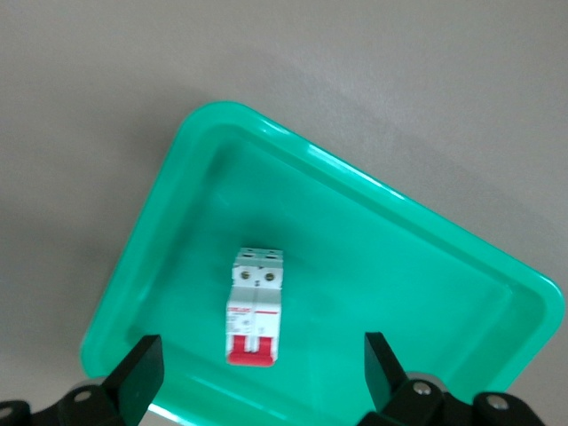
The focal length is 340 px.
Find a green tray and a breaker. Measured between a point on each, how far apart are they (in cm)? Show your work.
Green tray: pixel (399, 267), depth ≈ 29.0 cm
Breaker: pixel (255, 306), depth ≈ 23.2 cm
Offset in the image plane ≈ 11.8 cm
Depth offset = 29.0 - 23.2 = 5.8 cm
Total distance = √(offset in the image plane² + depth offset²) = √(11.8² + 5.8²) = 13.1 cm
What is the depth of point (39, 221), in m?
0.281
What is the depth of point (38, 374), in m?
0.320
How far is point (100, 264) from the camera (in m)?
0.291
